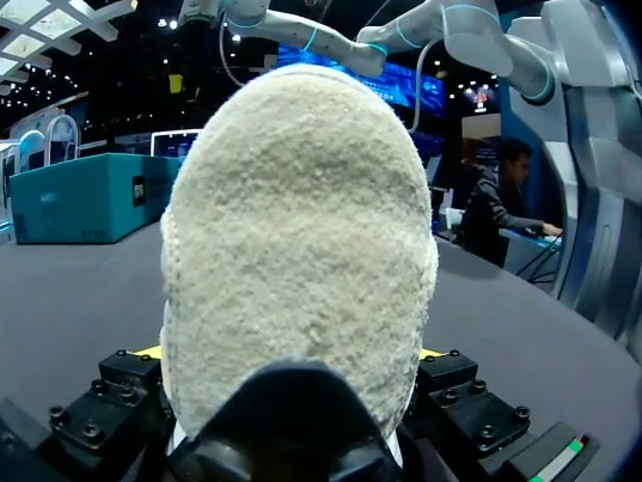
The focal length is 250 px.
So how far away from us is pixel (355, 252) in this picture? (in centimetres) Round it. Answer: Roughly 5 cm from the viewpoint.
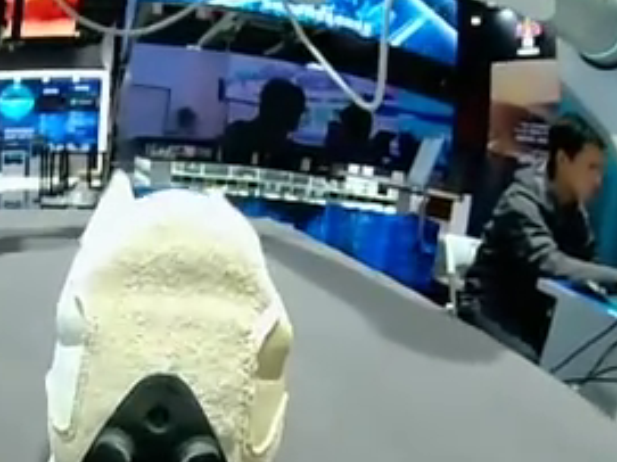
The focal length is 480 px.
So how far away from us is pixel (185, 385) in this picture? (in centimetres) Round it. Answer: Roughly 10 cm from the viewpoint.
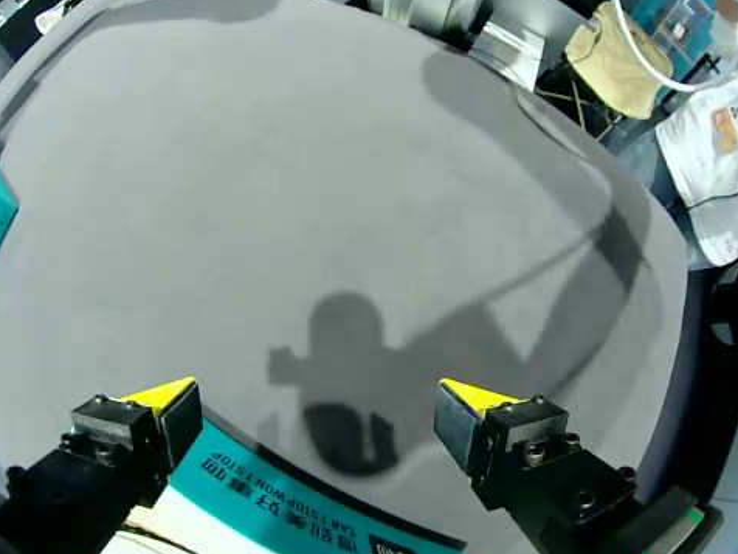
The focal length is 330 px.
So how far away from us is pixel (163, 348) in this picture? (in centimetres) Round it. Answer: Roughly 28 cm from the viewpoint.
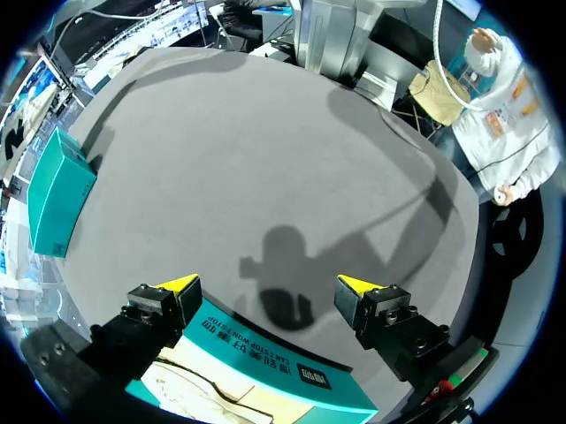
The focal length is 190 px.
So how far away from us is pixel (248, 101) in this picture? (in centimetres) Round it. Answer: Roughly 39 cm from the viewpoint.
